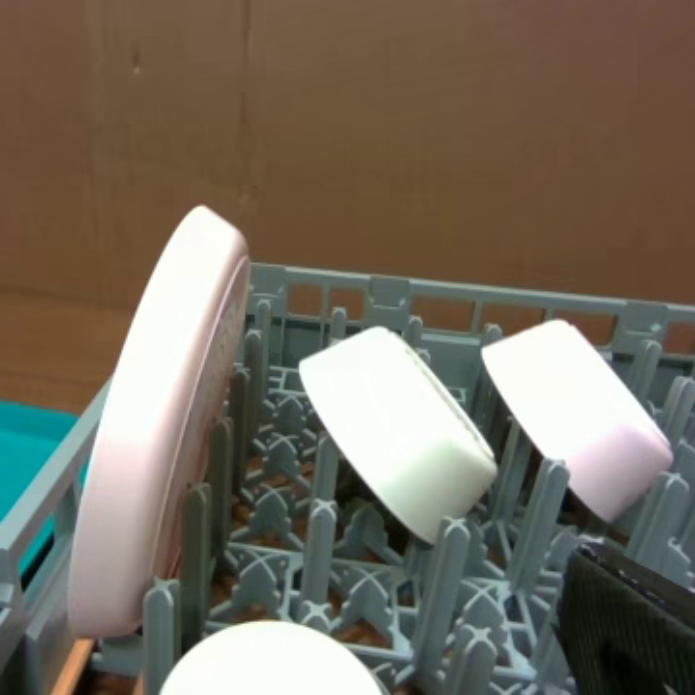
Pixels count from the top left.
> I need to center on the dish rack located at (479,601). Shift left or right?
right
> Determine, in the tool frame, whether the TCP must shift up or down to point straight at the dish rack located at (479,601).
Down.
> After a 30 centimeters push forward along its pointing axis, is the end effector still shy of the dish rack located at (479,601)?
No.
